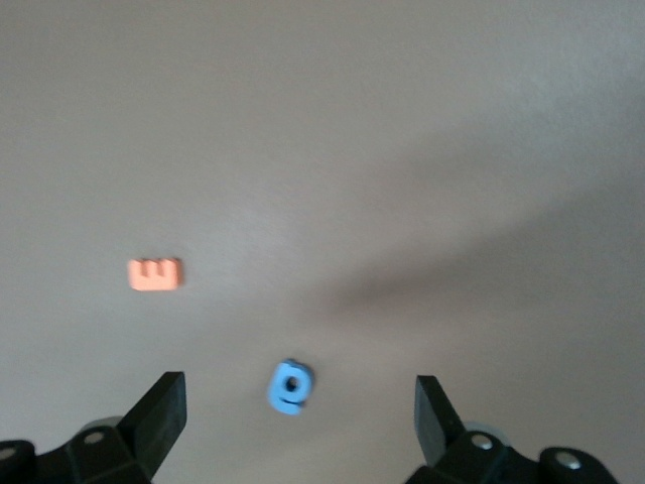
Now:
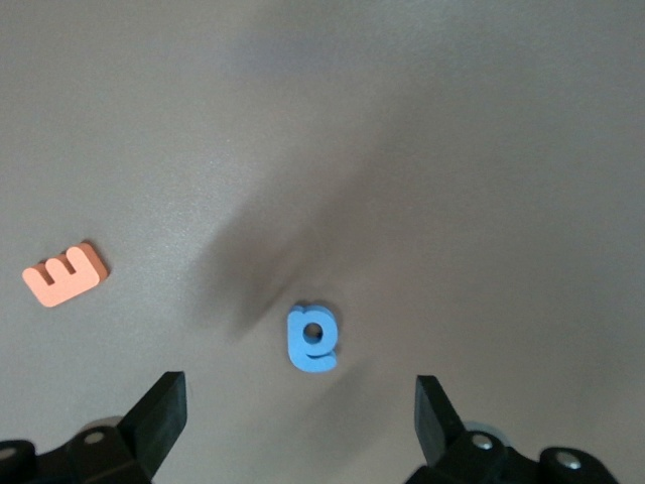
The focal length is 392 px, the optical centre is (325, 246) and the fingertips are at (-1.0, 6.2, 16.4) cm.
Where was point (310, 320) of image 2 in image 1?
[293, 374]
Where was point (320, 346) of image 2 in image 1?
[292, 395]
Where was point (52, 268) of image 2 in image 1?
[148, 266]
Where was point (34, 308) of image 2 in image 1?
[125, 285]
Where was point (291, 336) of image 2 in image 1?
[275, 379]
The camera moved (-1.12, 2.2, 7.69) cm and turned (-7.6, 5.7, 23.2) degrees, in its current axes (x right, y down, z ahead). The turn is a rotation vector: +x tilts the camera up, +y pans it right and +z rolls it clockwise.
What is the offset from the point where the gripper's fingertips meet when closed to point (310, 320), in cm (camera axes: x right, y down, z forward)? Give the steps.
Match in image 1: (293, 374)
Lens distortion: small
Without the rotation = (293, 374) rotated by (7.6, -5.7, -23.2) degrees = (298, 330)
Parallax in x = 298 − 310 = -12 px
Pixels from centre = 298 − 325 = -27 px
Depth = (focal length × move right − pixels from centre × move ahead) / parallax = (392 × (-1.12) − (-27) × 7.69) / (-12) = (-439.04 − (-207.63)) / (-12) = -231.41 / (-12) = 19.3 cm
Right of the camera = (x − centre x) × depth / focal length = (310 − 325) × 19.3 / 392 = -0.7 cm
Down from the camera = (y − centre y) × depth / focal length = (320 − 246) × 19.3 / 392 = 3.6 cm
From the fingertips = (right, down, depth) − fingertips = (-0.7, 3.6, 19.3) − (-1.0, 6.2, 16.4) = (0.3, -2.6, 2.9) cm
If I closed now, would that point be between the fingertips? no
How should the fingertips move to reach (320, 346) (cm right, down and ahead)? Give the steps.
Match in image 1: (292, 395)
Lens distortion: small
Without the rotation = (292, 395) rotated by (7.6, -5.7, -23.2) degrees = (305, 348)
Parallax in x = 305 − 320 = -15 px
Pixels from centre = 305 − 325 = -20 px
Depth = (focal length × move right − pixels from centre × move ahead) / parallax = (392 × (-1.12) − (-20) × 7.69) / (-15) = (-439.04 − (-153.8)) / (-15) = -285.24 / (-15) = 19.0 cm
Right of the camera = (x − centre x) × depth / focal length = (320 − 325) × 19.0 / 392 = -0.2 cm
Down from the camera = (y − centre y) × depth / focal length = (346 − 246) × 19.0 / 392 = 4.8 cm
From the fingertips = (right, down, depth) − fingertips = (-0.2, 4.8, 19.0) − (-1.0, 6.2, 16.4) = (0.8, -1.4, 2.6) cm
If I closed now, would that point be between the fingertips? no
